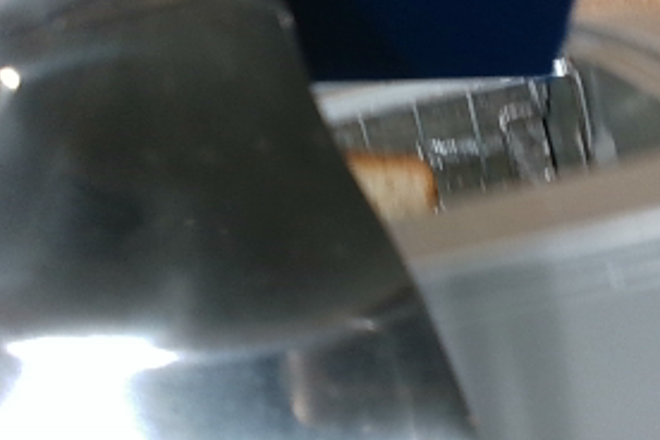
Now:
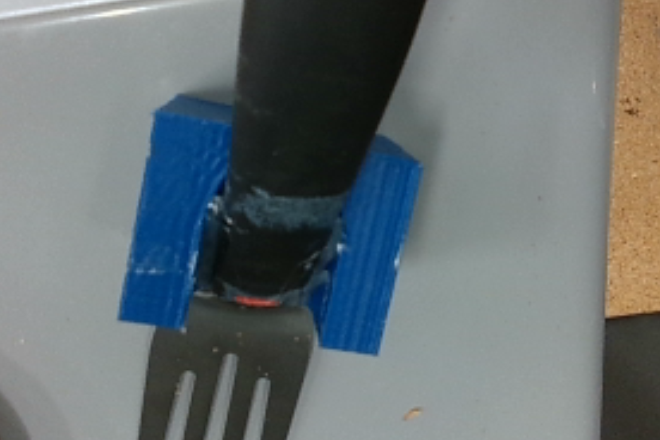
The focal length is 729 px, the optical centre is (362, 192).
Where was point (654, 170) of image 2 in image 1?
out of view
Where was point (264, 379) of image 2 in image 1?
out of view
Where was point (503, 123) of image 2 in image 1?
out of view
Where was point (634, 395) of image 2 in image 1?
out of view
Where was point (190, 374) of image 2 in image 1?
out of view
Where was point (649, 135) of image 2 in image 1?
out of view
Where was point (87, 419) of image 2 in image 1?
out of view
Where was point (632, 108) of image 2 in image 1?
out of view
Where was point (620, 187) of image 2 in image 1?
out of view
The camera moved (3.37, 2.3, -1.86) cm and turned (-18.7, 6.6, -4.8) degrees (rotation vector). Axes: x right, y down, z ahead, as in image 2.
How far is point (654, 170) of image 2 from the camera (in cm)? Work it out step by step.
In image 1: out of view, so can't triangulate
Depth by eye ≈ 47.6 cm
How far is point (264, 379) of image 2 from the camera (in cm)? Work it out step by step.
In image 1: out of view, so can't triangulate
Depth by eye ≈ 20.5 cm
